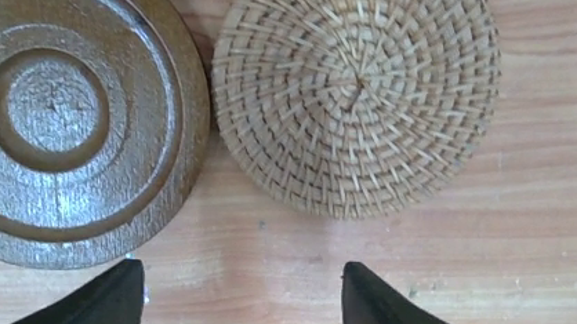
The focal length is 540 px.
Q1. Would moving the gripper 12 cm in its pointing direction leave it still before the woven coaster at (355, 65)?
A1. No.

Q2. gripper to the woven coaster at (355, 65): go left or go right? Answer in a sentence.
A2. That's right.

